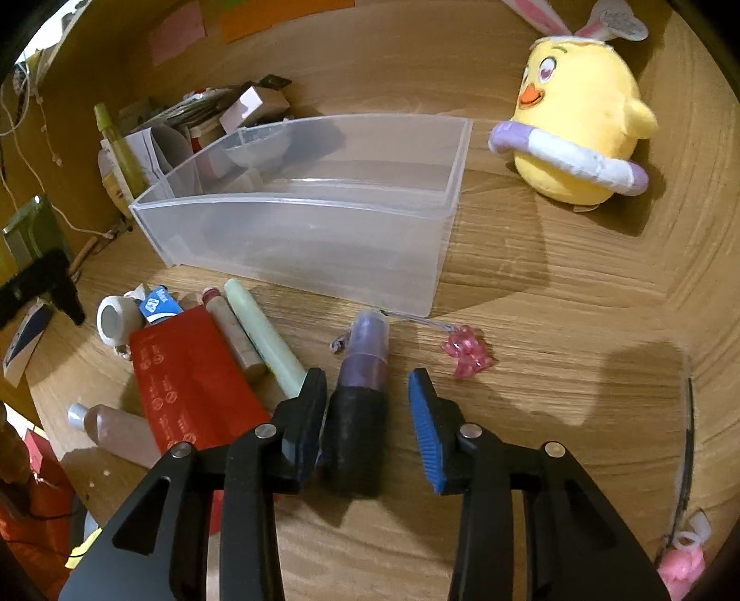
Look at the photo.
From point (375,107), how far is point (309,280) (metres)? 0.29
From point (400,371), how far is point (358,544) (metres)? 0.09
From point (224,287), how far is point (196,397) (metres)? 0.09
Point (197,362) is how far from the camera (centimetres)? 13
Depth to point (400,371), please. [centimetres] 14
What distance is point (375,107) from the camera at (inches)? 12
